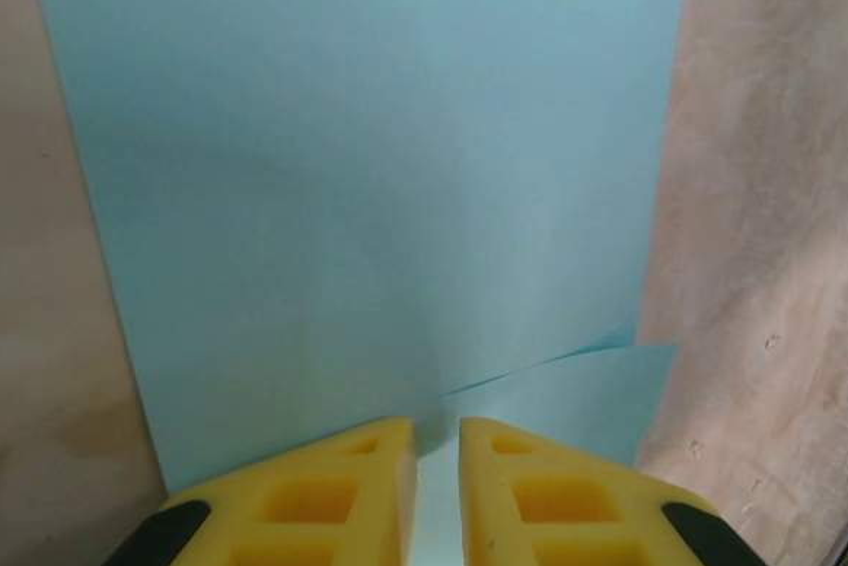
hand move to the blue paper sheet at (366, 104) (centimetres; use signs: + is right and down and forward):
-0.9, -5.4, 0.5
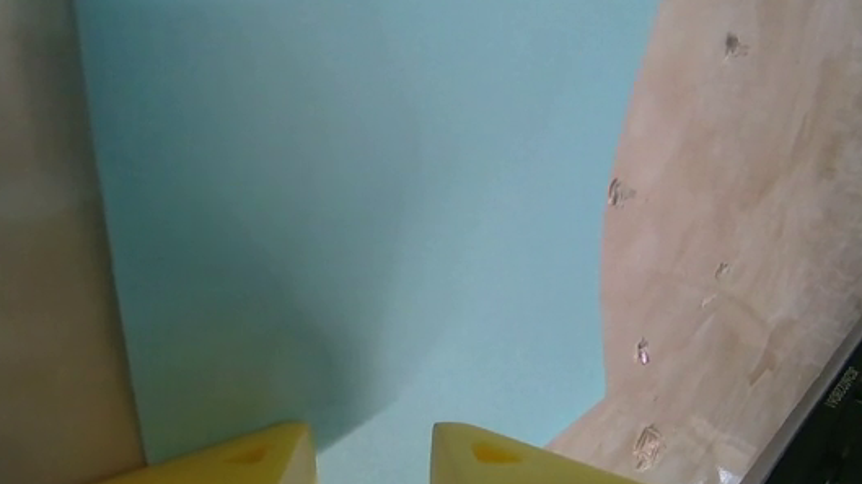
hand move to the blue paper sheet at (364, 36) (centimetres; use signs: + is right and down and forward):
-0.1, -5.7, 1.1
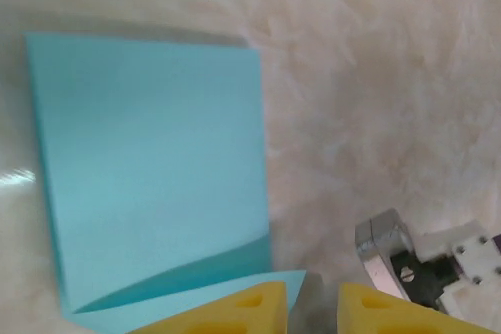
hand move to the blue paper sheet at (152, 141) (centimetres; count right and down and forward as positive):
-6.7, -0.6, 8.0
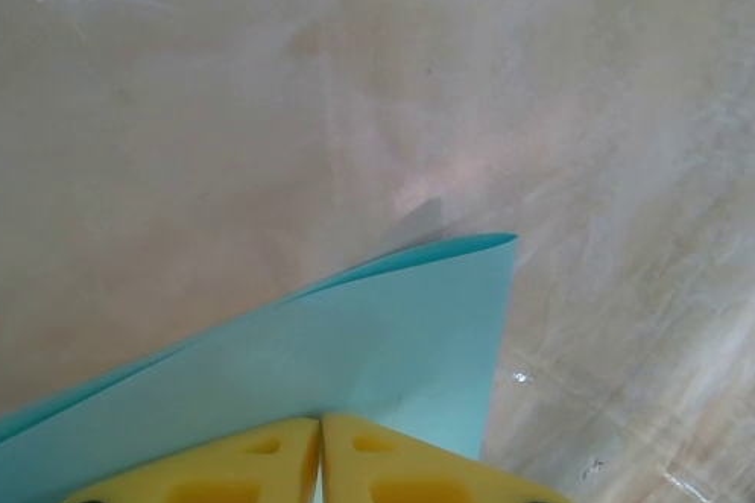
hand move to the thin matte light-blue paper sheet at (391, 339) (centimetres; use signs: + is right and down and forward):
1.2, -1.6, 0.5
